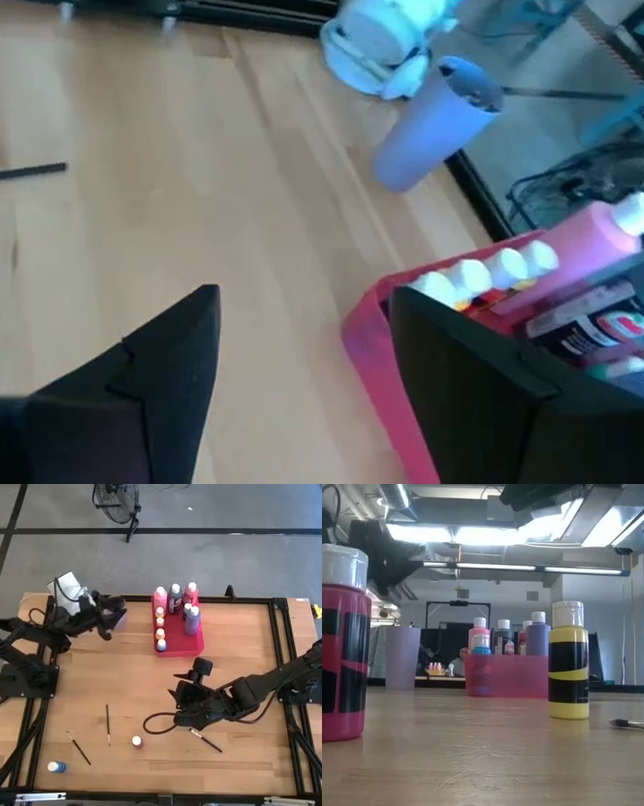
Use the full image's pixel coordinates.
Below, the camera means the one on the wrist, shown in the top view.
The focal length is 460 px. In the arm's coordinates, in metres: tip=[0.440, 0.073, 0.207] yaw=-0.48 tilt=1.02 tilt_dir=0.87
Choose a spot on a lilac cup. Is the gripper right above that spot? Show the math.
Lilac cup: at (432, 113)
Spot straight below the gripper: (164, 456)
Gap right in the picture ≈ 0.194 m
Gap up in the picture ≈ 0.286 m
Picture right, in the arm's axes = (cos(yaw), sin(yaw)) = (cos(-0.48), sin(-0.48)) = (0.887, -0.462)
Picture up, in the arm's axes = (-sin(yaw), cos(yaw)) = (0.462, 0.887)
Move = gap right · picture right + gap up · picture up = 0.194 · (0.887, -0.462) + 0.286 · (0.462, 0.887) = (0.304, 0.164) m
Target = tip + move = (0.440, 0.073) + (0.304, 0.164) = (0.744, 0.237) m
Distance to move = √(0.304² + 0.164²) = 0.345 m
Lined up (within 0.02 m)? 0.345 ≥ 0.02, so no
